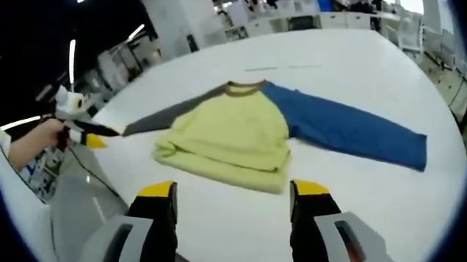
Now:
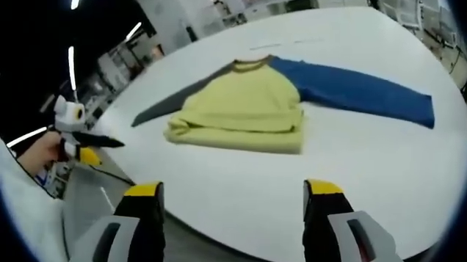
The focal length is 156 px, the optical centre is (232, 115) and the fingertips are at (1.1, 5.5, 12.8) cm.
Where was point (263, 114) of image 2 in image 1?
[248, 149]
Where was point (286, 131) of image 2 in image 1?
[270, 170]
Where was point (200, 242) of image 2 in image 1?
out of view
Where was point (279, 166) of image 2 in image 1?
[259, 205]
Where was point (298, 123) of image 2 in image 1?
[281, 165]
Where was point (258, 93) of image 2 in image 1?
[246, 123]
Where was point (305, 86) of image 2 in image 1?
[296, 120]
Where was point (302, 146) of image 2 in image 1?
[284, 188]
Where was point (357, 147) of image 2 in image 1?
[341, 193]
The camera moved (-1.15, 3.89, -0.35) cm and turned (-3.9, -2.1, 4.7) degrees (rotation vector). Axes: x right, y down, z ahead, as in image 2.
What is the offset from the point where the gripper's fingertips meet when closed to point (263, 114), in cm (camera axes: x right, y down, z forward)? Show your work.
In image 1: (248, 149)
Lens distortion: small
Without the rotation = (248, 149) rotated by (3.9, 2.1, -4.7) degrees = (256, 137)
Shift in y = 137 - 114 = 23 px
Pixels from centre = 137 - 115 = 22 px
Depth = (focal length × move down - pixels from centre × move ahead) / shift = (156 × 3.89 - 22 × (-0.35)) / 23 = (606.84 - (-7.7)) / 23 = 614.54 / 23 = 26.7 cm
Right of the camera = (x - centre x) × depth / focal length = (263 - 232) × 26.7 / 156 = 5.3 cm
Down from the camera = (y - centre y) × depth / focal length = (114 - 115) × 26.7 / 156 = -0.2 cm
Offset = (right, down, depth) - fingertips = (5.3, -0.2, 26.7) - (1.1, 5.5, 12.8) = (4.2, -5.7, 13.9) cm
Is that point where the fingertips would close? no
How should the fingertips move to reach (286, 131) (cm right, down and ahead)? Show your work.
In image 1: (270, 170)
Lens distortion: too large to triangulate
Depth by eye ≈ 23.0 cm
Right of the camera ≈ 8.3 cm
Down from the camera ≈ 2.4 cm
Offset = (right, down, depth) - fingertips = (8.3, 2.4, 23.0) - (1.1, 5.5, 12.8) = (7.2, -3.1, 10.2) cm
Is that point where the fingertips would close? no
